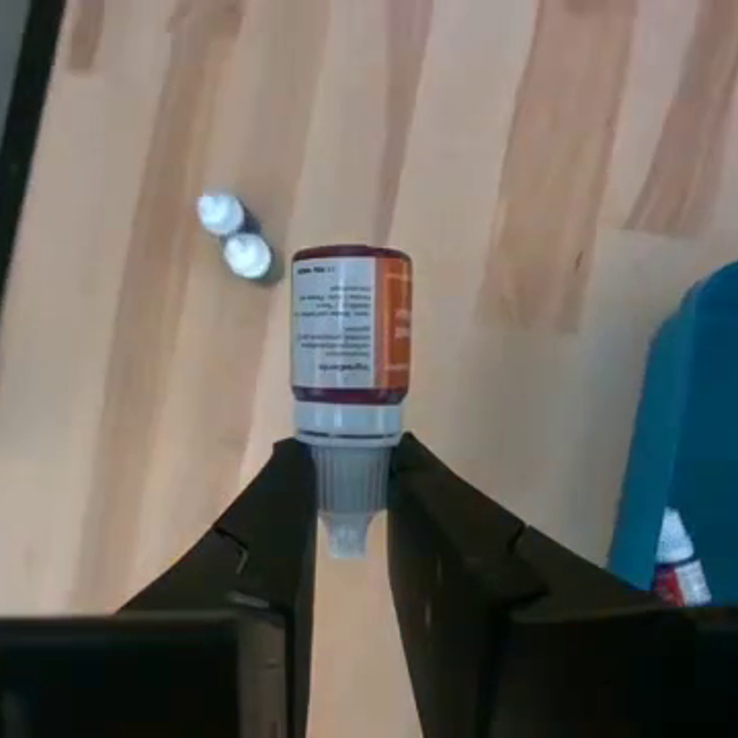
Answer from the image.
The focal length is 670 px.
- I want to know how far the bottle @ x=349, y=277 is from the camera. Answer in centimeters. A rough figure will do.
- approximately 10 cm
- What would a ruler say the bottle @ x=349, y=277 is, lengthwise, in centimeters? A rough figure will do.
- approximately 5 cm
